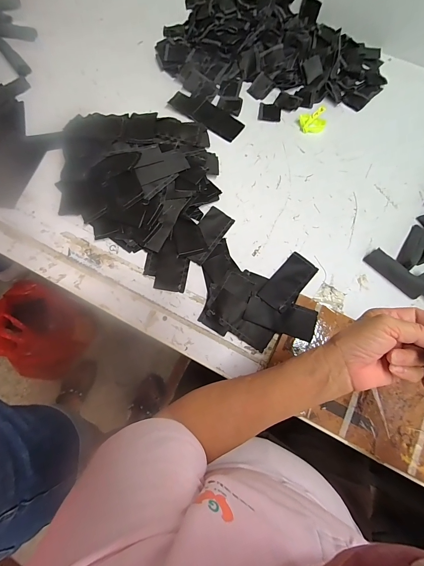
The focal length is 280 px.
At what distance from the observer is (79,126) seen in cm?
56.2

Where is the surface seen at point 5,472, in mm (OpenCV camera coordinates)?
(-226, 206, 302)

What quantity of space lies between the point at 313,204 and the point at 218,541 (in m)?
0.54

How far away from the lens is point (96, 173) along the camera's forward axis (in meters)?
0.52

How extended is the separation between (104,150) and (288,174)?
36.9 cm

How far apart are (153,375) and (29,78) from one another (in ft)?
3.32

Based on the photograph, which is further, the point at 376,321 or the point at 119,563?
the point at 376,321

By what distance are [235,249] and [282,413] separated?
1.028 ft

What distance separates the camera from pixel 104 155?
1.750ft

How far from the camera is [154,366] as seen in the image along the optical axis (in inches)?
45.87

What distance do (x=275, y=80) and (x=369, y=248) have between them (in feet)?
1.45

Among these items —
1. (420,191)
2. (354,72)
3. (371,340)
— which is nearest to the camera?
(371,340)

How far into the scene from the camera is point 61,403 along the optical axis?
1.11 m

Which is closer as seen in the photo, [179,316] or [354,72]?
[179,316]

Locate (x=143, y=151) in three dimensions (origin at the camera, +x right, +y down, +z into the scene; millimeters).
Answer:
(-132, -254, 544)

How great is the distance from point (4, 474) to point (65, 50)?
2.885 feet

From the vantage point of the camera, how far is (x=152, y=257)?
513mm

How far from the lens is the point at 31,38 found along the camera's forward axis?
0.70m

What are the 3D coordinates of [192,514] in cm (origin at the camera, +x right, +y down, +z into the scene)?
(-1.2, 14.4, 17.2)

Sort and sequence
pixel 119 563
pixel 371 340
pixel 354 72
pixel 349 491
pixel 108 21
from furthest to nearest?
1. pixel 108 21
2. pixel 354 72
3. pixel 349 491
4. pixel 371 340
5. pixel 119 563

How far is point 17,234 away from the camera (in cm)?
53.1

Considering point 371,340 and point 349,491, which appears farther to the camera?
point 349,491

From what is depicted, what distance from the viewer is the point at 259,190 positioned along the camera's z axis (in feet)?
1.87
